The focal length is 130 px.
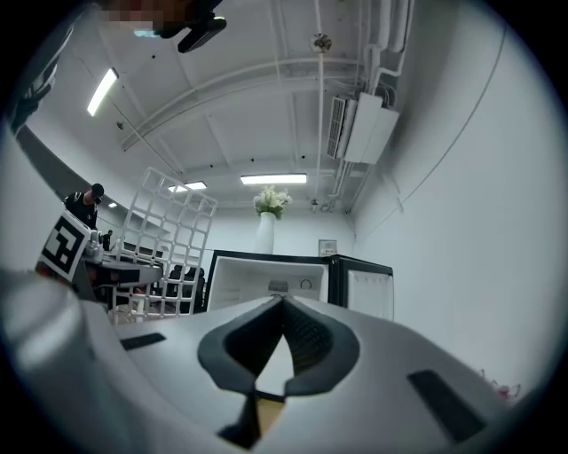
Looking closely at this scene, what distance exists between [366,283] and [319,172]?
2253 millimetres

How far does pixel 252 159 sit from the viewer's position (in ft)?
8.577

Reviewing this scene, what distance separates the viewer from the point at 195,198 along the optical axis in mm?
3541

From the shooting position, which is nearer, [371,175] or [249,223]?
[371,175]

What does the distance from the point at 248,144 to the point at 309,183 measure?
1.491m

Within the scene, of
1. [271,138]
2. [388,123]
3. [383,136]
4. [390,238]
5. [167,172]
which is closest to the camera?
[388,123]

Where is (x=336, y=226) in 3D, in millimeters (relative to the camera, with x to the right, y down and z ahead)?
(1324, -15, 3330)

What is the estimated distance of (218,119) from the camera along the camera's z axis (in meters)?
1.803

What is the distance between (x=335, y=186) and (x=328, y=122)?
130.0 cm

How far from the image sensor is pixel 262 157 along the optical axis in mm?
2563

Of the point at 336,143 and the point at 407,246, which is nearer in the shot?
the point at 407,246

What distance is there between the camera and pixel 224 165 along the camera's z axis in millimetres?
2769

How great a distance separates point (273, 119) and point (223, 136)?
102.2cm

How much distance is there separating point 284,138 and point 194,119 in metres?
1.699

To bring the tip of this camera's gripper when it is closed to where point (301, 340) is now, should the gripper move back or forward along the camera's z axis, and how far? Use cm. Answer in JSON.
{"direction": "back", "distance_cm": 3.0}

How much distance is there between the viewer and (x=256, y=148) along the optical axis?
2.379m

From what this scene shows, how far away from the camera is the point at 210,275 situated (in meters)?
0.417

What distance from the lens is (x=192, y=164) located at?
2719 millimetres

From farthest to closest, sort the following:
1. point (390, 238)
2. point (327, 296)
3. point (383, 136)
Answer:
point (390, 238) → point (383, 136) → point (327, 296)

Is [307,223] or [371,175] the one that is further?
[307,223]

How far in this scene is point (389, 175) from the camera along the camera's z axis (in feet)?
5.605

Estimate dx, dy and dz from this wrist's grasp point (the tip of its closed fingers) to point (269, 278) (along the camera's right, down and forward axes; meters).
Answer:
(-0.066, 0.181, 0.474)

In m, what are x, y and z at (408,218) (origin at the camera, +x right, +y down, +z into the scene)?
(1.544, -0.108, 1.329)

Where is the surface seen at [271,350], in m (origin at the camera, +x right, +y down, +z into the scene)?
(-0.011, 0.097, 0.082)

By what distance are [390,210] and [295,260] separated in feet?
6.947

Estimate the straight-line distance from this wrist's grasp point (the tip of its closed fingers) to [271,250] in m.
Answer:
0.490

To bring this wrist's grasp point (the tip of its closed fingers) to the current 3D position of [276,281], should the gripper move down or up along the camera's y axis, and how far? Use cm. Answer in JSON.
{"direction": "down", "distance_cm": 18.9}
